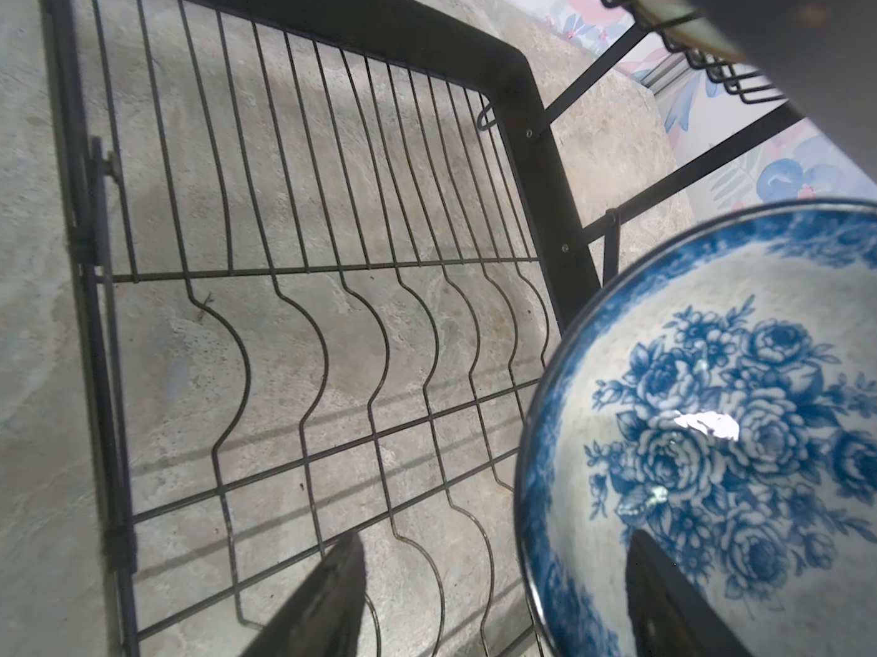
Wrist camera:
(1) To move toward the dish rack at (225, 236), should the gripper go up or down in the image? Format: JSON
Solution: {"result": "up"}
(2) The dish rack at (225, 236): move left or right to align with the gripper? Format: JSON
Solution: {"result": "right"}
